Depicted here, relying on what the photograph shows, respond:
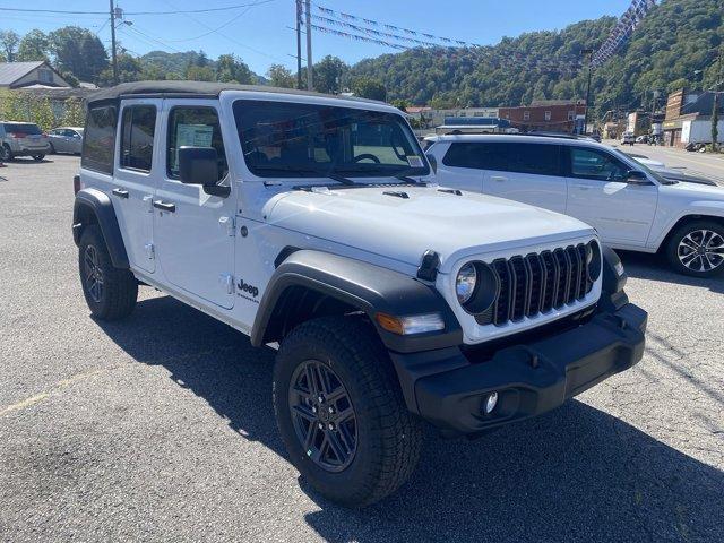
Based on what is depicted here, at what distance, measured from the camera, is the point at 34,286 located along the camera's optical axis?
6.46 meters

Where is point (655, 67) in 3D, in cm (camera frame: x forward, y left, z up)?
(7325, -3702, 2575)

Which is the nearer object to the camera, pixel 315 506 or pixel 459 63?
pixel 315 506

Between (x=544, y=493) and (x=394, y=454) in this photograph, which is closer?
(x=394, y=454)

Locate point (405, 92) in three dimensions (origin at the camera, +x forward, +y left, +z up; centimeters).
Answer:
(4719, -354, 1457)

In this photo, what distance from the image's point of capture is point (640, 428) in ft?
12.0

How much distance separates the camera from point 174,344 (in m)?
4.83

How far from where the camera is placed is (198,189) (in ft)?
12.2

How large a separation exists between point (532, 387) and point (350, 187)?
1800 millimetres

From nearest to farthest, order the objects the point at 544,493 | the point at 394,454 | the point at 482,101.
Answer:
the point at 394,454
the point at 544,493
the point at 482,101

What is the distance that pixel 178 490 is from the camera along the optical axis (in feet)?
9.58

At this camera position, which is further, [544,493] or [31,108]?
[31,108]

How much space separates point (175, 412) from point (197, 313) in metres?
2.05

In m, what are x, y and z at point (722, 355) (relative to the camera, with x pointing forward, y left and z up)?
(4.81, -2.98, -0.70)

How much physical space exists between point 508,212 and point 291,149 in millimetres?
1408

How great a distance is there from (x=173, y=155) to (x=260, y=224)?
1.21 metres

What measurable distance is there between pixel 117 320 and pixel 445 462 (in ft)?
11.3

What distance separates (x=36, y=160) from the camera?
25.3m

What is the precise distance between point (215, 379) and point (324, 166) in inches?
67.5

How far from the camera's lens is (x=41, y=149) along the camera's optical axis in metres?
24.3

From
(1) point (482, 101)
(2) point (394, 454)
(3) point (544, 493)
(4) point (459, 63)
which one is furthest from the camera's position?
(1) point (482, 101)

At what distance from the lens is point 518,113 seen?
59.1m

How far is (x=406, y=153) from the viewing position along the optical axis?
445 cm
